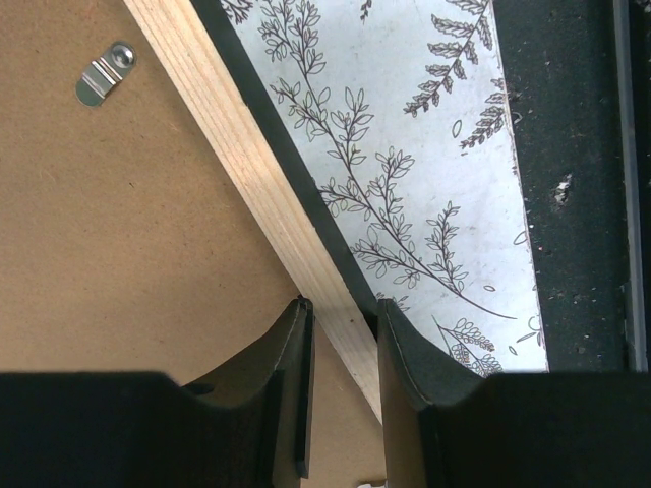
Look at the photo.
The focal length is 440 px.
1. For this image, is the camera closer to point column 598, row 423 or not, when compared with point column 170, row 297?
yes
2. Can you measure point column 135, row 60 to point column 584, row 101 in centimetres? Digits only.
12.8
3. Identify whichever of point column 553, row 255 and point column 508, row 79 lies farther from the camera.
point column 553, row 255
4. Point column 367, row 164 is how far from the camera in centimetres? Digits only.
13.8
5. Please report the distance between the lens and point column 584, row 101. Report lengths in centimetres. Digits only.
12.1
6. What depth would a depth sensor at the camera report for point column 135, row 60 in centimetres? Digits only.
12.7
